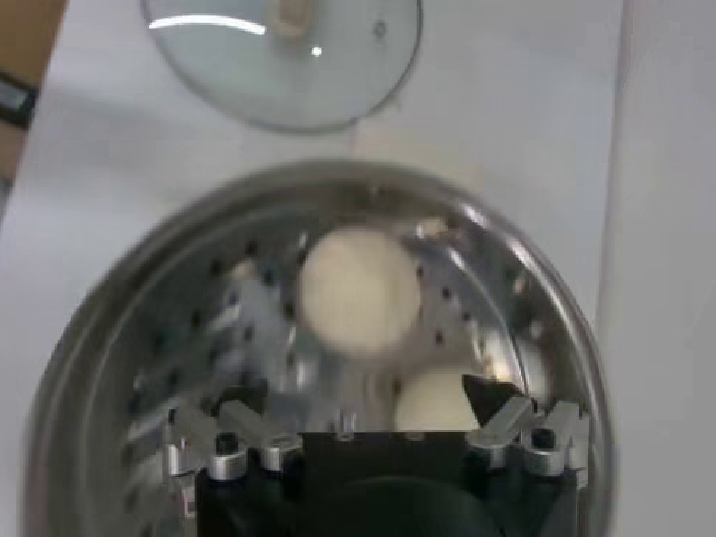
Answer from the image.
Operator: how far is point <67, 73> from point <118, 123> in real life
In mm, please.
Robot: Roughly 65 millimetres
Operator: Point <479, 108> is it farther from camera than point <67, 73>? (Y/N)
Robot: Y
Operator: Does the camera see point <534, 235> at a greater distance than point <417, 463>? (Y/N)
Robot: Y
